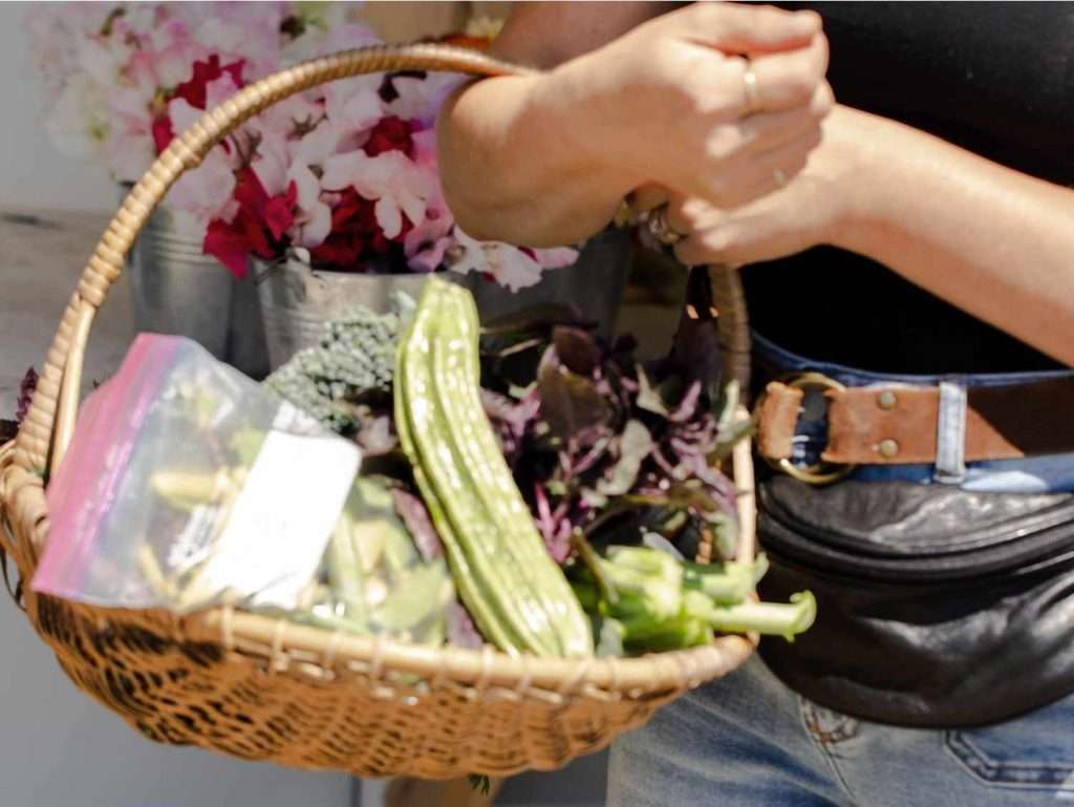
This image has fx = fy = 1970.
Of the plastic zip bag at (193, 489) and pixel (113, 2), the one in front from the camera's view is the plastic zip bag at (193, 489).
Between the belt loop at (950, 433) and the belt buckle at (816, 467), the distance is 8.3 centimetres.
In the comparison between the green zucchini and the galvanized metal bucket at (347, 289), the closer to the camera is the green zucchini.
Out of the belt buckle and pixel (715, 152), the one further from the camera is the belt buckle.
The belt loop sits 110.0 centimetres from the camera.
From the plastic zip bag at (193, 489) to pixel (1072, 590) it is 49.6 centimetres.
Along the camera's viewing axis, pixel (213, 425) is 98.7 centimetres out.
